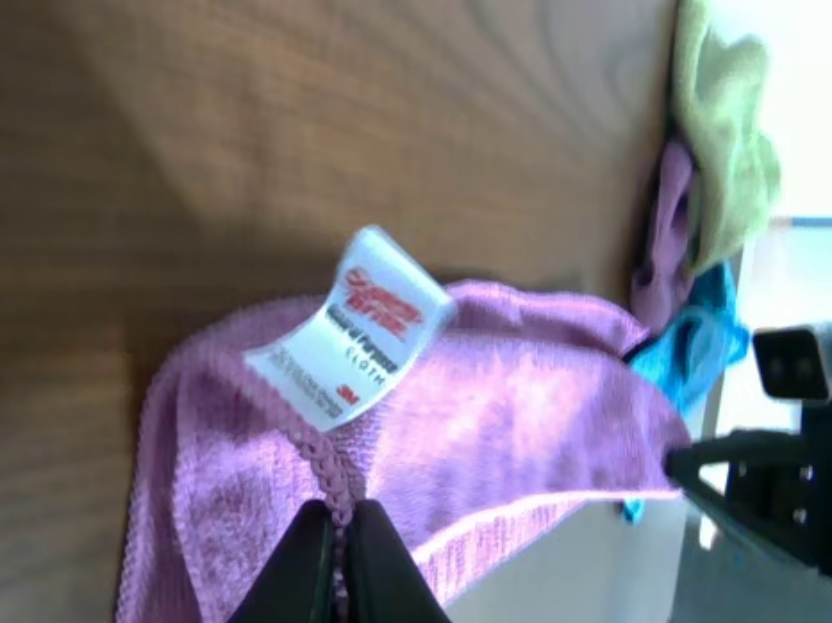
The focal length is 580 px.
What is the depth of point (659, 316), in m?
0.423
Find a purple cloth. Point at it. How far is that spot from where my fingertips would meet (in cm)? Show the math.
Where the fingertips would meet: pixel (331, 526), depth ≈ 9.5 cm
Purple cloth: pixel (663, 279), depth ≈ 41.9 cm
Forward = object depth - fingertip depth = 41.9 - 9.5 = 32.4 cm
Right of the fingertips ≈ 23.7 cm
Down from the fingertips ≈ -6.4 cm
Distance = √(forward² + right² + down²) = √(32.4² + 23.7² + (-6.4)²) = 40.6 cm
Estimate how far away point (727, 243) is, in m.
0.473
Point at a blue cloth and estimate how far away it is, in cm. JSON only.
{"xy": [698, 347], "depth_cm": 49.0}
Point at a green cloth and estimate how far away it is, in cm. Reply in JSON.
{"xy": [718, 68], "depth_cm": 43.3}
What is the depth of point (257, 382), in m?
0.115
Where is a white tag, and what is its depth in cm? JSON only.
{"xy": [338, 363], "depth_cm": 11.5}
